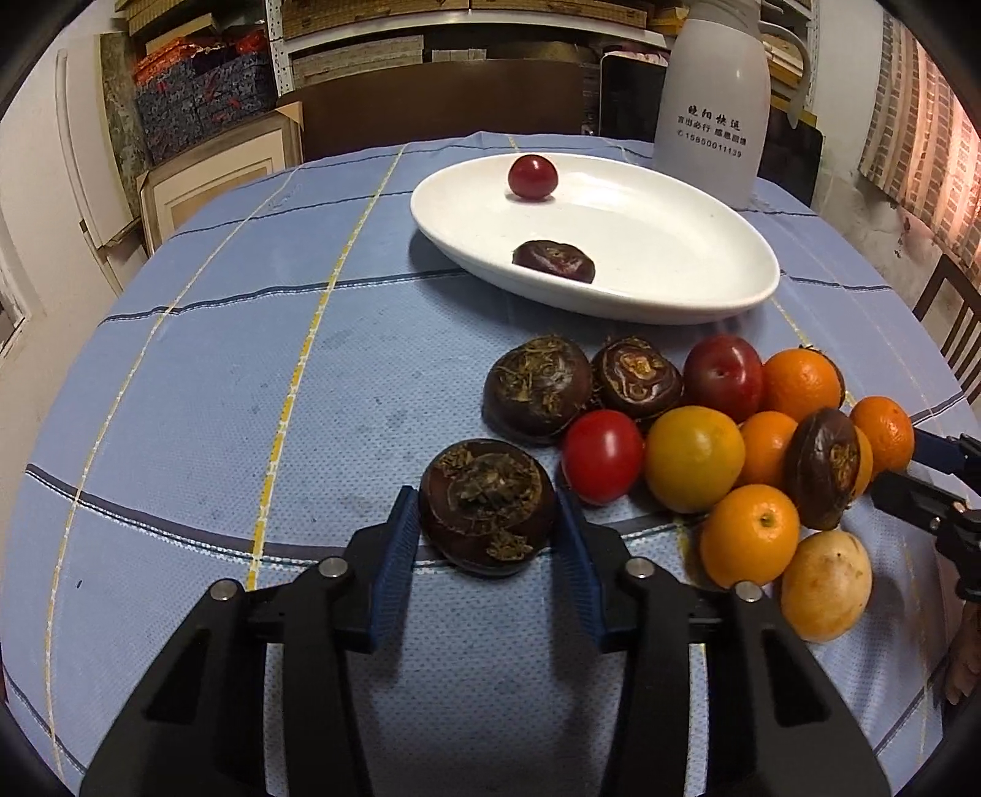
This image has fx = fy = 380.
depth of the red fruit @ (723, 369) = 0.13 m
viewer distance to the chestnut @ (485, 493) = 0.10 m
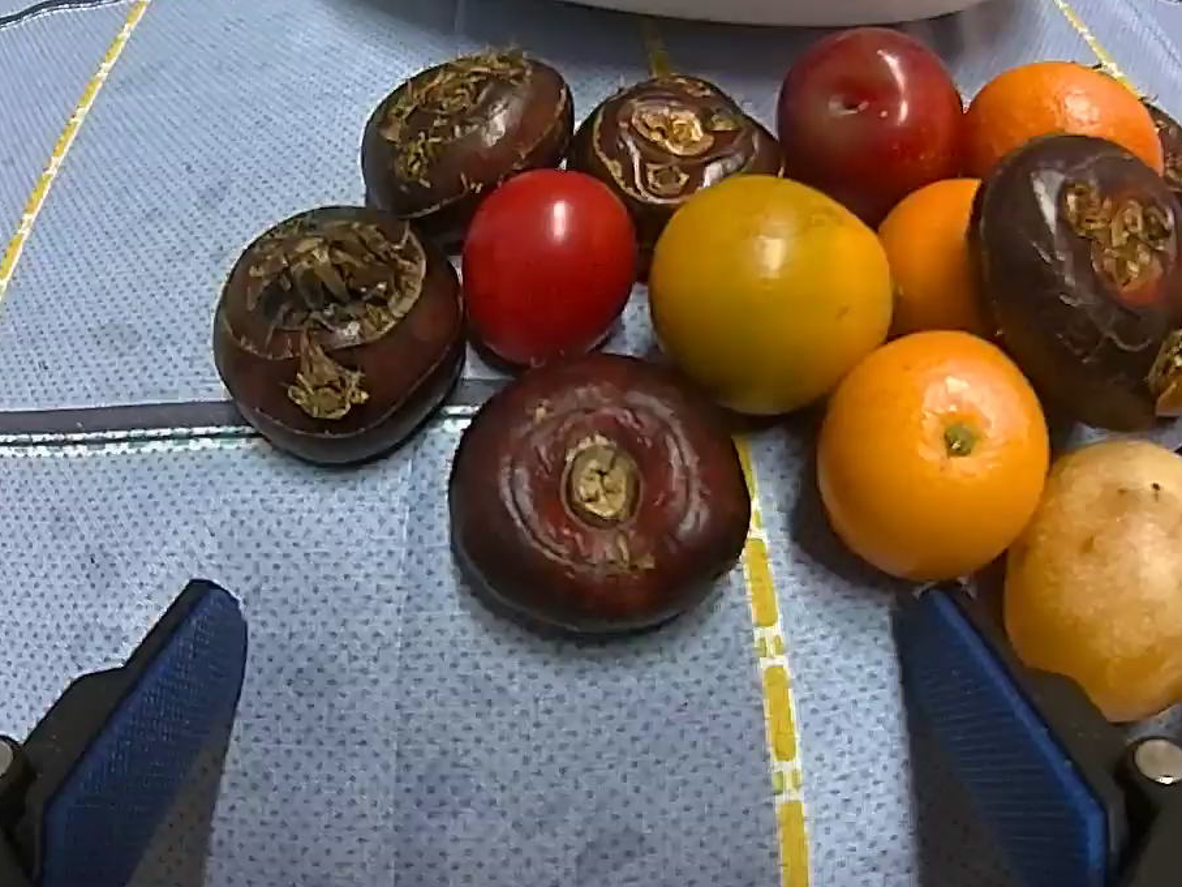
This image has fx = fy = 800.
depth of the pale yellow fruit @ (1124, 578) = 0.09 m
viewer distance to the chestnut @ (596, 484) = 0.10 m
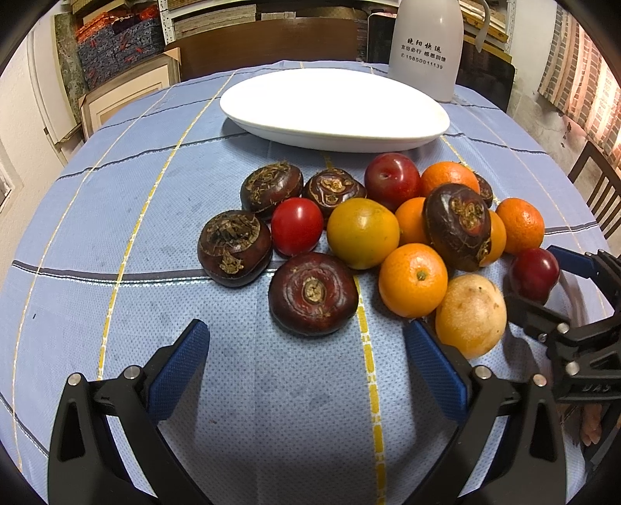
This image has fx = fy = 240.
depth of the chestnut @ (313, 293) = 0.10 m
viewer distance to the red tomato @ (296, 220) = 0.12 m
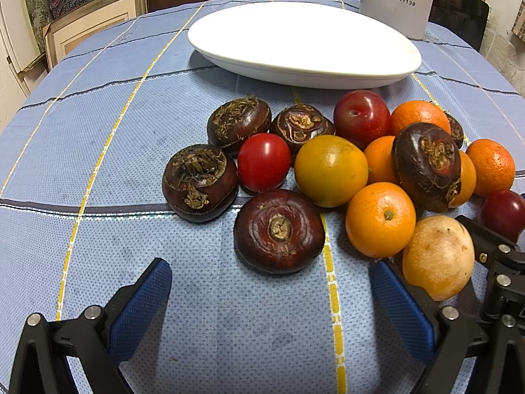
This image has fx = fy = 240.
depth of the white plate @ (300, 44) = 0.25 m
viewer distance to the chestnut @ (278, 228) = 0.10 m
